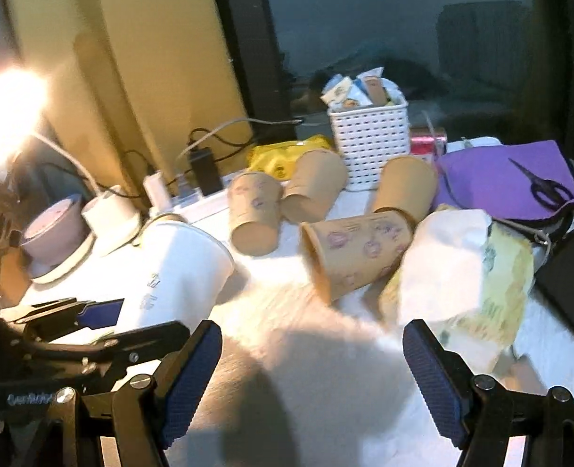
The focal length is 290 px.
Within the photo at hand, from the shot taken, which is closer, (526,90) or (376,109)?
(376,109)

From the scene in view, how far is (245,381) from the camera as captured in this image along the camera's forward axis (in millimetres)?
201

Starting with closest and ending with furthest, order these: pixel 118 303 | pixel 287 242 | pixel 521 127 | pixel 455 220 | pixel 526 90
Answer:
pixel 118 303
pixel 455 220
pixel 287 242
pixel 526 90
pixel 521 127

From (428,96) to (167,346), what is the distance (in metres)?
0.606

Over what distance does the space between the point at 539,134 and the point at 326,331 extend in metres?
0.857

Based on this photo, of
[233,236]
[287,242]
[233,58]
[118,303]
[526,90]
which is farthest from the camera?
[526,90]

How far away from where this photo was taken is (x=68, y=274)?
1.324 ft

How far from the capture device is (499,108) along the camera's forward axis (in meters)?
0.522

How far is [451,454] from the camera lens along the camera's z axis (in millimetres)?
116

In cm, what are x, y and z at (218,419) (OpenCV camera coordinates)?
(-5.3, 13.4, 17.7)

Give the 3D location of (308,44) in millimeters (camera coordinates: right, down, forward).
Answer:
(30, -320, 414)

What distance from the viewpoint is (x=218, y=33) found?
1.092 feet

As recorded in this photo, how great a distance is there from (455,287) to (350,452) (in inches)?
4.83

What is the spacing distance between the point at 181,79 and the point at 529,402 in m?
0.484

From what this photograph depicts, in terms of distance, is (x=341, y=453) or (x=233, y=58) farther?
(x=233, y=58)

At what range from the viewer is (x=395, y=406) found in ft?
0.515

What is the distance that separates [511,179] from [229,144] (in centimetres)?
41.0

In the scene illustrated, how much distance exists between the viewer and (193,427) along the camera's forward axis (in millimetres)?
173

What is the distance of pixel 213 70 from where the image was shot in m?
0.371

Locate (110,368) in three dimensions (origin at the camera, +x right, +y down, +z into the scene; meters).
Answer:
(-0.085, 0.062, 0.107)

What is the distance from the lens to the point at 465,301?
0.459ft

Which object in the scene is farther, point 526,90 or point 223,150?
point 526,90

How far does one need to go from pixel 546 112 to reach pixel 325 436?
37.00 inches
